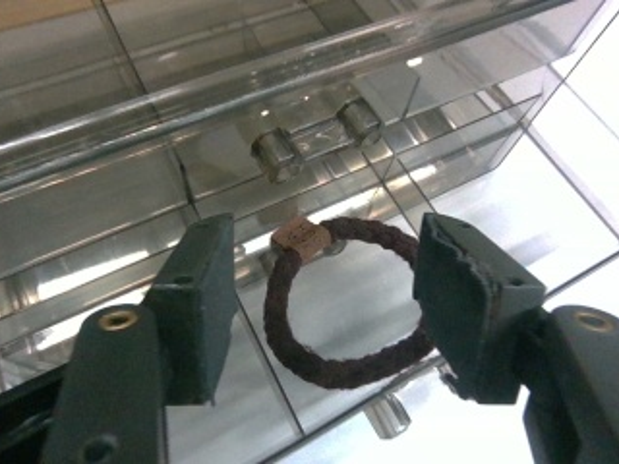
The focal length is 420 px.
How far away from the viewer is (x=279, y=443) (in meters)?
0.15

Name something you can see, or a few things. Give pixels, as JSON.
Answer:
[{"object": "drawer", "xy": [244, 194]}, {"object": "band", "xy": [341, 298]}]

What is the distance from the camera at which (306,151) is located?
110mm

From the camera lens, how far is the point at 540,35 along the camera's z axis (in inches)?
5.42

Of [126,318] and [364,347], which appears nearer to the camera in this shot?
[126,318]

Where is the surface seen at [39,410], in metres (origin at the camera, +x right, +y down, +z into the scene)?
(-0.041, 0.027, 0.060)

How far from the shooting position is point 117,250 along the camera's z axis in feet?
0.60

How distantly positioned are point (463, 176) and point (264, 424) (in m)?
0.15

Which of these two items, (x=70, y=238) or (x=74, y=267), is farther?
(x=74, y=267)

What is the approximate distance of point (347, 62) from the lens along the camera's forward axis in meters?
0.10

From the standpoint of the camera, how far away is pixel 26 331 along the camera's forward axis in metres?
0.17

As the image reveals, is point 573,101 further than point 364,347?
Yes

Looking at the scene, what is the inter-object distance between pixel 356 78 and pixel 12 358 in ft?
0.54

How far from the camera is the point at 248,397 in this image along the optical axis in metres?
0.16

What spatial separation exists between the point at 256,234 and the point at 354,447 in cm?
9.6

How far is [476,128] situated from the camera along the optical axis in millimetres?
196

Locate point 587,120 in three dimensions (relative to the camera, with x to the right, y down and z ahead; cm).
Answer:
(15.9, -6.4, 24.7)

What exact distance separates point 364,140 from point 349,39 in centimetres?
2.6
